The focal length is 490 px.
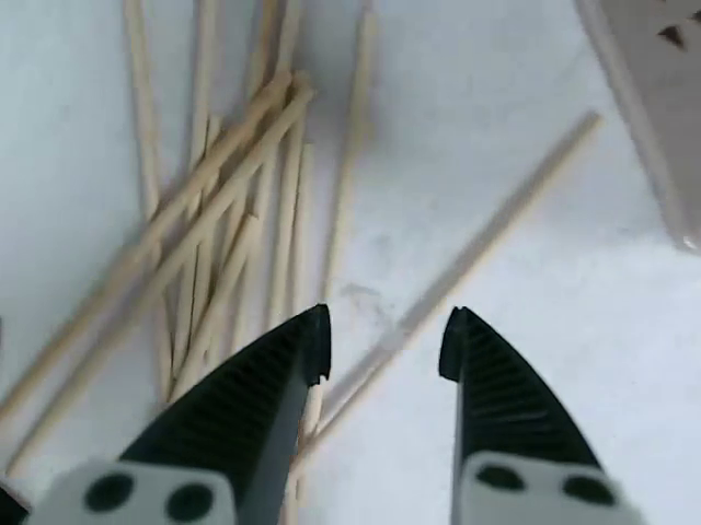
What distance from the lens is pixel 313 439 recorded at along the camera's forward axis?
0.20m

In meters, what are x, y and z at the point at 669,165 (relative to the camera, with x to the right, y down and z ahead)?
(0.118, -0.037, 0.190)

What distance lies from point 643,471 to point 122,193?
23.6cm

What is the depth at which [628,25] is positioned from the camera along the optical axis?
171 millimetres

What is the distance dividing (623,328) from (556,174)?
6.8 cm

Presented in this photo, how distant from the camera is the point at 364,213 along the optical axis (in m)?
0.19

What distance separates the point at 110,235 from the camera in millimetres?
185

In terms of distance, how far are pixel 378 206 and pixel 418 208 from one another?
0.02 m

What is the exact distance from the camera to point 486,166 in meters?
0.19

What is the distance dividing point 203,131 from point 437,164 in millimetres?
88

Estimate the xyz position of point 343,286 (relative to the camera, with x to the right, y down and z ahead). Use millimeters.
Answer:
(-7, 9, 190)

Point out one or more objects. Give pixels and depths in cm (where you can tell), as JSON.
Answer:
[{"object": "basket", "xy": [657, 98]}, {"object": "single chopstick", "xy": [493, 234], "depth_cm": 19.1}]

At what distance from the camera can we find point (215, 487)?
2.86 inches

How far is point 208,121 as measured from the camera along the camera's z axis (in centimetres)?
18.2

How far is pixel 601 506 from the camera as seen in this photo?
7.0cm
